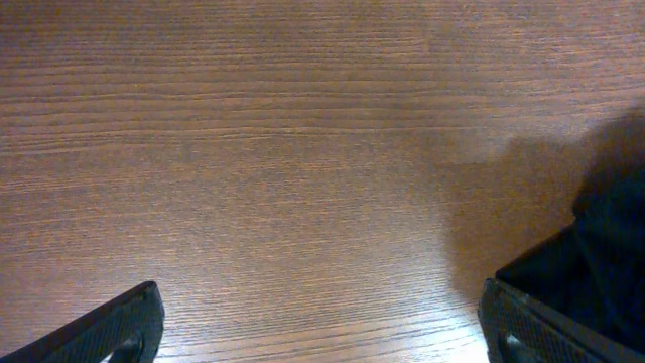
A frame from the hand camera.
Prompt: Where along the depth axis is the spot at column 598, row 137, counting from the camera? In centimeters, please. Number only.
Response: 24.1

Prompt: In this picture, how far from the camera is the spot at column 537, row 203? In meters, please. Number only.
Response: 0.243

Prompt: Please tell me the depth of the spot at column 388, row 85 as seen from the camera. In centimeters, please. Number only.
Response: 22.2

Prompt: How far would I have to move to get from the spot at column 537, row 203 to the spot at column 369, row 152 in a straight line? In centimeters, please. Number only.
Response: 13.5

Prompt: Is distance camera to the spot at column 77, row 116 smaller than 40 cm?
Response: yes

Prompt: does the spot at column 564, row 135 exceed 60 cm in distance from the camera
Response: no

